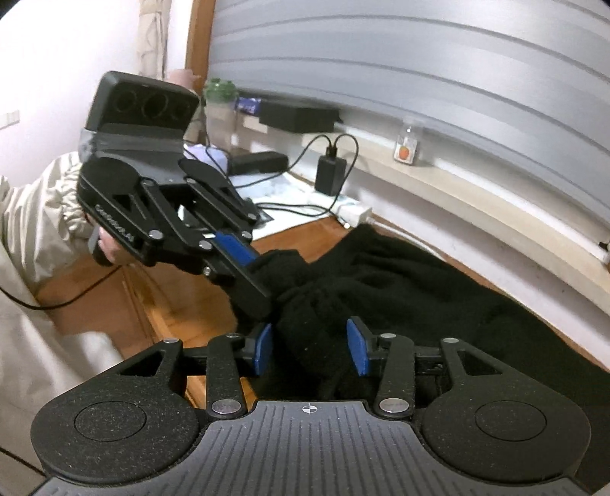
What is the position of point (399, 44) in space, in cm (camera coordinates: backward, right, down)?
(-41.5, 16.7, -40.9)

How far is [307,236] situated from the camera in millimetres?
435

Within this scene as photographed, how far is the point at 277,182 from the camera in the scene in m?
0.573

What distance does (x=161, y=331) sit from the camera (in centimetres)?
24.9

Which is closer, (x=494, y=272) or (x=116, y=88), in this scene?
(x=116, y=88)

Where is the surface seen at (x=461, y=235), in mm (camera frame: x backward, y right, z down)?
(-414, 239, -37)

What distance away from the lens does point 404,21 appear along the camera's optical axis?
383 millimetres

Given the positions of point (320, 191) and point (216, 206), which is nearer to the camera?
point (216, 206)

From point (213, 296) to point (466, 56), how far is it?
0.535m

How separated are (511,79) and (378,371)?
48.5cm

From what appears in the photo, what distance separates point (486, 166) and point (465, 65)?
185 millimetres

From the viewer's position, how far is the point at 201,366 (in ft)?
0.281

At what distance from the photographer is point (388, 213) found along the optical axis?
0.507m

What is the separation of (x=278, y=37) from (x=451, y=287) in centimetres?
75.9

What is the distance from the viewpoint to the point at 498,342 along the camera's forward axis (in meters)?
0.271

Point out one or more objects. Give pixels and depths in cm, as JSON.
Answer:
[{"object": "black garment", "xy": [419, 290], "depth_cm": 33.3}, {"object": "charger", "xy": [330, 174], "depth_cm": 47.9}, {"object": "white power strip", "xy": [355, 214], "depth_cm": 46.3}]

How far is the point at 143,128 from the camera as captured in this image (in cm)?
16.1

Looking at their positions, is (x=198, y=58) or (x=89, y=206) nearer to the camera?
(x=89, y=206)
